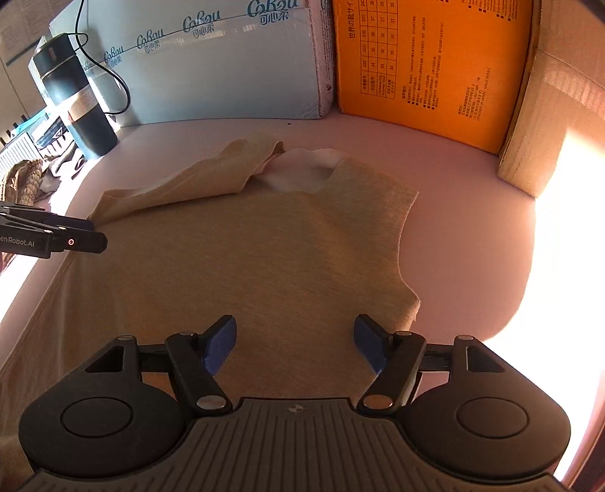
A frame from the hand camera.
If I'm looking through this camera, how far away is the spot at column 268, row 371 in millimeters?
147 millimeters
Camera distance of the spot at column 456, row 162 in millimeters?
238 millimeters
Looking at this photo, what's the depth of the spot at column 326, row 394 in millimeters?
136 millimeters
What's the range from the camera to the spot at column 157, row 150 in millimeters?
323 millimeters
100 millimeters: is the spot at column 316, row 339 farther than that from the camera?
yes
